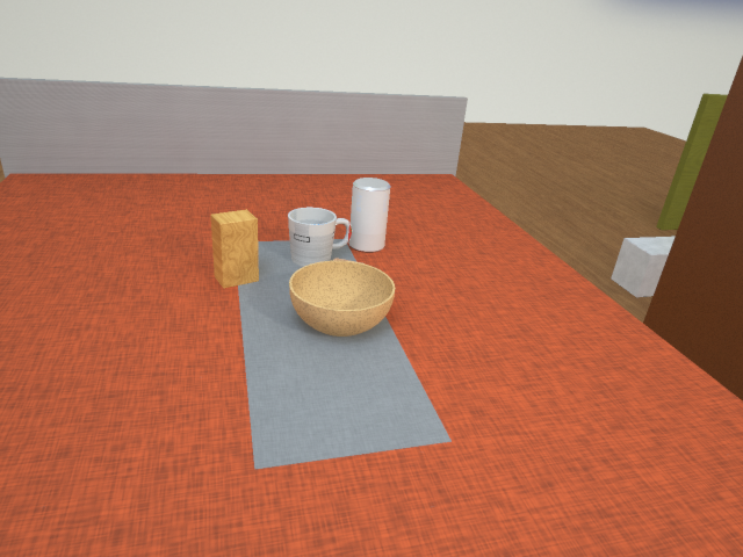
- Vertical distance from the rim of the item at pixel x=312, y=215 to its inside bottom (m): 0.076 m
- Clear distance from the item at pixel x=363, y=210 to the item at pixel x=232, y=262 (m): 0.198 m
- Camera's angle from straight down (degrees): 63 deg
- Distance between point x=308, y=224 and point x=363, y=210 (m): 0.119 m
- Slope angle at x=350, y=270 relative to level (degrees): 82 deg
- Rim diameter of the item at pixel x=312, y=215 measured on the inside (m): 0.073 m
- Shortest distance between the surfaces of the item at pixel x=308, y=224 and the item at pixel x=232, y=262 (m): 0.072 m
